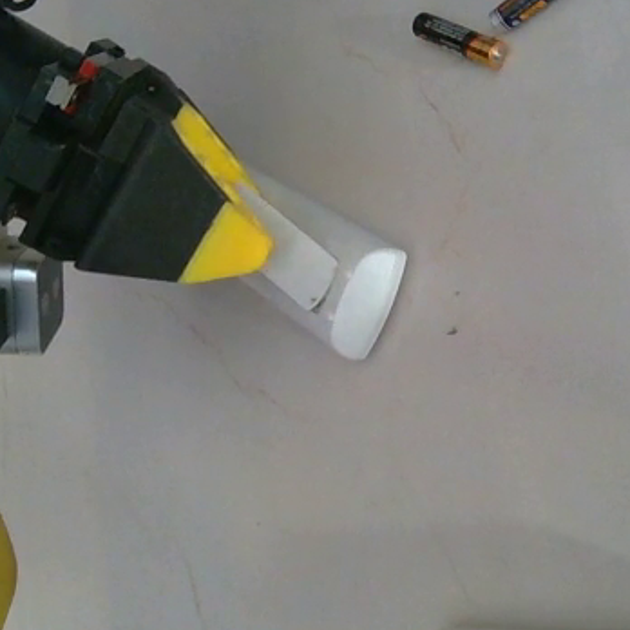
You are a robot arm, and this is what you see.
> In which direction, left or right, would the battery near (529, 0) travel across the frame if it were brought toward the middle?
left
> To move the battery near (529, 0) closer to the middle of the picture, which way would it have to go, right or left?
left
